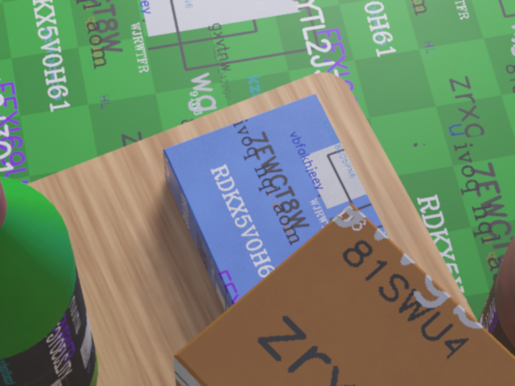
Work out how far the box seen at (261, 191) is from the camera's viewpoint. [meters] A rough figure will do. Close to 0.65 m.
In three-dimensional space, how far apart are the surface at (49, 55) and the box seen at (261, 191)? [meters] A rough figure will do. approx 0.13 m
How much further from the lens than the surface at (396, 382) is the surface at (40, 384)? [meters] A rough figure will do. 0.25 m more distance.
I want to know how far the surface at (237, 51) is from the camera. [meters] A rough figure will do. Approximately 0.71 m.
